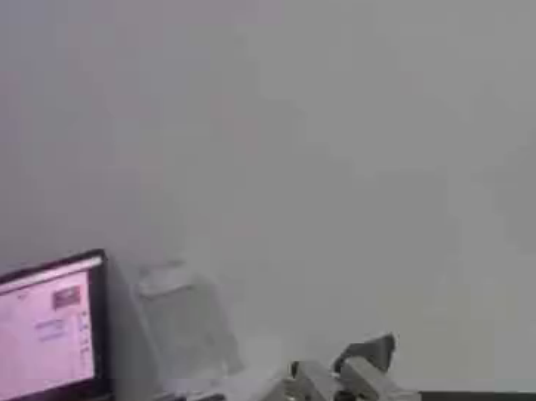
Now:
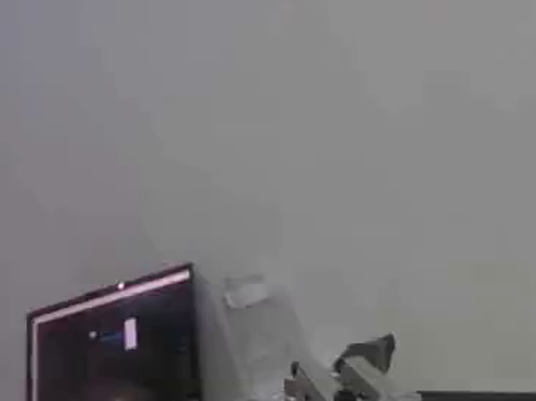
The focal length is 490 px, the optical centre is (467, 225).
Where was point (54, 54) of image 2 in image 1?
out of view
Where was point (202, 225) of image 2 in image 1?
[114, 207]
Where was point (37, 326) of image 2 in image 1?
out of view
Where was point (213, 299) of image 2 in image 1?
[128, 287]
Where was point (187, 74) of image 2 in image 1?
[95, 42]
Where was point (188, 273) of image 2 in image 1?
[99, 259]
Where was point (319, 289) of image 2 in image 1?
[244, 275]
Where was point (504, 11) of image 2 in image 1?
out of view
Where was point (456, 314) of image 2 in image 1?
[389, 300]
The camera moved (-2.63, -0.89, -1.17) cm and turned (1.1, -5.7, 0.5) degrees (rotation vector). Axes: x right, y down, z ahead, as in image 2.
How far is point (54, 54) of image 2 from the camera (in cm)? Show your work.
Match in image 1: out of view, so can't triangulate
Depth by eye ~ 84.9 cm
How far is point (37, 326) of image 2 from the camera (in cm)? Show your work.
Match in image 1: out of view, so can't triangulate
Depth by eye ~ 88.1 cm
